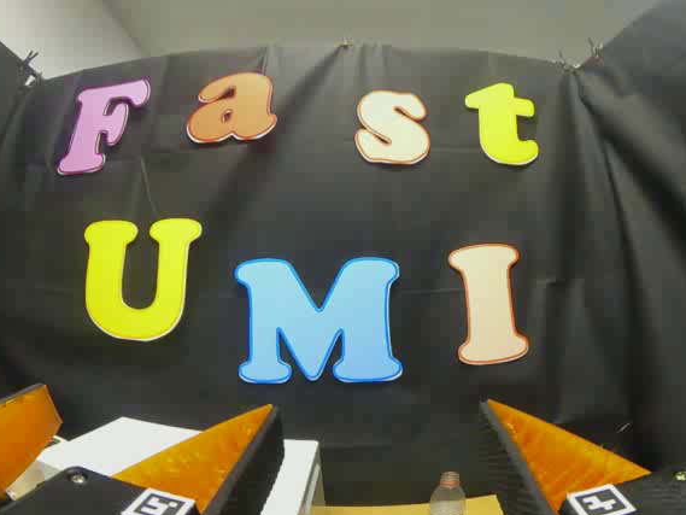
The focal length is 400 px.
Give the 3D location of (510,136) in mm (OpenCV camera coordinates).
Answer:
(434, -359, 896)

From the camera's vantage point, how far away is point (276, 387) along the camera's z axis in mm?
771

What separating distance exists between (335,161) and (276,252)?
27.5 cm

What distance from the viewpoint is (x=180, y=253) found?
2.627 feet

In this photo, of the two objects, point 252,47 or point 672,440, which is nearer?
point 672,440

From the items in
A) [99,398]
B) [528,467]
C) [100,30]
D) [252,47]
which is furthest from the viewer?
[100,30]

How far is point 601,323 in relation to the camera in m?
0.748

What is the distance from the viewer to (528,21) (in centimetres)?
169.9

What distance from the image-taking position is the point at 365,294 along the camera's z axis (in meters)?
0.815

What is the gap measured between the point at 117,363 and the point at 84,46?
2044 millimetres

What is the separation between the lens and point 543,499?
0.070m

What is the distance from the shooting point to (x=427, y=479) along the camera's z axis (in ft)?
2.351

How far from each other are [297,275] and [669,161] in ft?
2.963

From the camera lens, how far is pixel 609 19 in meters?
1.506

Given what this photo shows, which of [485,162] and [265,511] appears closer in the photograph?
[265,511]

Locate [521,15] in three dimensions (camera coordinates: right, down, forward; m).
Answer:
(1.020, -1.633, 1.664)

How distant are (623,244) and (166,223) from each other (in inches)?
42.81
